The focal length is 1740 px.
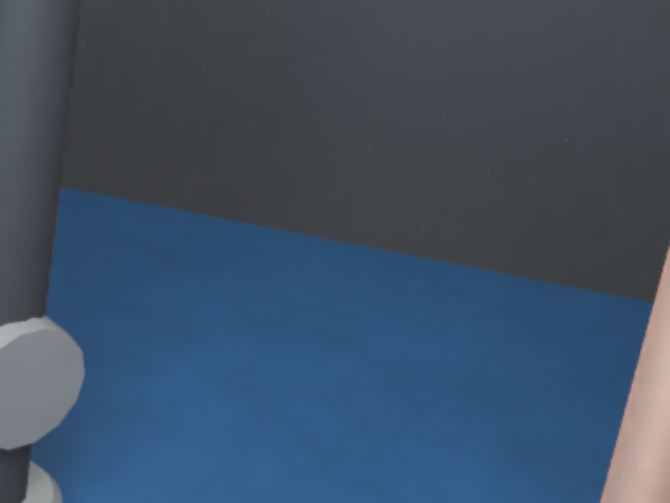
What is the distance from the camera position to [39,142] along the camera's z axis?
701 mm

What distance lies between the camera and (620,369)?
106.6cm

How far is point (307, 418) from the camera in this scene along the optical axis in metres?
0.96

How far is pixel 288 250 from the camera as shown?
3.746 feet

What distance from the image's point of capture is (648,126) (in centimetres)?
120.2

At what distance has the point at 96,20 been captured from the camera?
1218 mm
